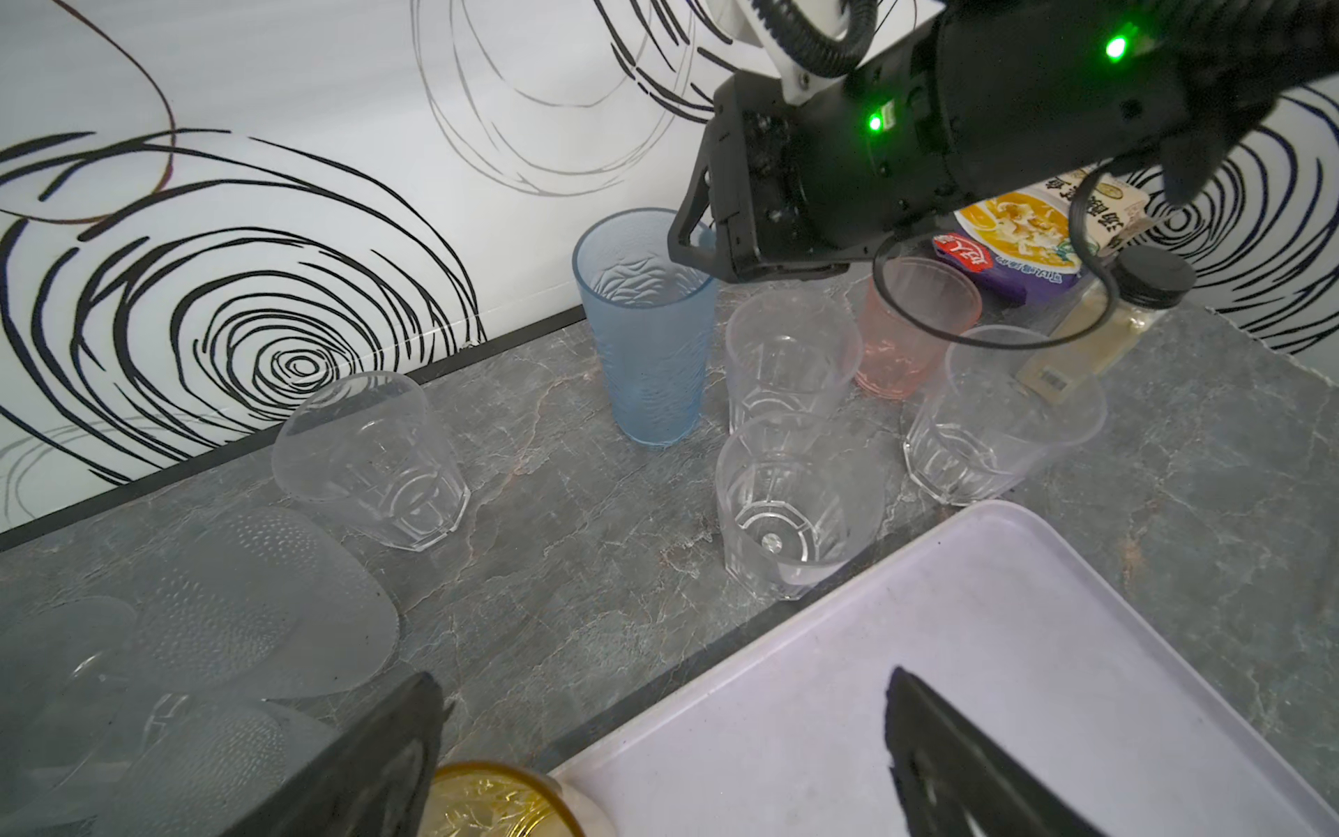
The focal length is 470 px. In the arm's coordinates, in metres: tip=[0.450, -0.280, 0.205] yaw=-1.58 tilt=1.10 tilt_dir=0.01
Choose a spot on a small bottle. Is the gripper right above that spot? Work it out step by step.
Small bottle: at (1155, 277)
Where the gripper would land: (675, 755)
Gap right in the image ≈ 0.300 m
Gap up in the image ≈ 0.221 m
Image right, in the arm's axes = (cos(yaw), sin(yaw)) = (cos(-1.58), sin(-1.58)) = (-0.009, -1.000)
Image up, in the arm's axes = (-sin(yaw), cos(yaw)) = (1.000, -0.009)
Move = gap right × image right + gap up × image up = 0.300 × (-0.009, -1.000) + 0.221 × (1.000, -0.009) = (0.218, -0.302) m
Target = tip + move = (0.450, -0.280) + (0.218, -0.302) = (0.668, -0.582) m
Distance to move = √(0.218² + (-0.302)²) = 0.372 m
Lined up (within 0.02 m)? 0.372 ≥ 0.02, so no
